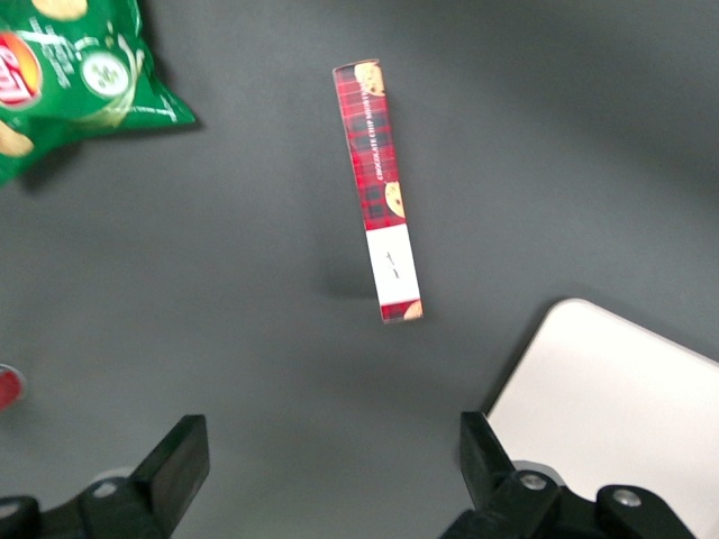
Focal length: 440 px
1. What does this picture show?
A narrow red plaid box with cookie pictures lies on a dark grey surface, with a green snack bag, a pale rounded-corner object and black gripper fingers around the edges.
2. How far apart are the point seen at (607, 417) and the surface at (574, 131) in real space, point to point, in cm?
34.5 centimeters
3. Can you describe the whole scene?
On a plain dark grey surface, a slim red and black plaid box with a white panel and cookie pictures lies near the middle. A shiny green snack bag is partly in view at the top left, a small red object is cut off at the left edge, and a pale flat object with a rounded corner sits at the lower right. Two black gripper fingers reach in from the bottom.
4. Would you say the point seen at (607, 417) is behind the surface at (574, 131), depth-wise, from the camera's view?
yes
